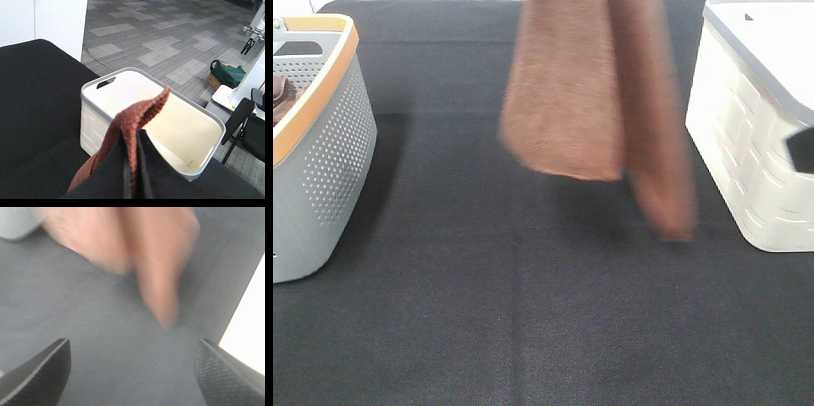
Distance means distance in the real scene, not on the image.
The vector from pixel (85,20) to pixel (24,76) has a length of 3.046 m.
The depth of pixel (85,20) is 3.635 m.
A straight line from pixel (27,95) to pixel (124,153) would be 0.781 m long.
Along the camera's viewing axis, pixel (24,76) is 0.851 m out.
For pixel (124,153) versus pixel (27,95), closer to the camera is pixel (124,153).
Seen from the camera, pixel (258,112) lies at a depth of 1.732 m.
Pixel (143,19) lies at roughly 4.442 m from the camera.
Between pixel (143,19) and pixel (258,112), the distance is 3.315 m.
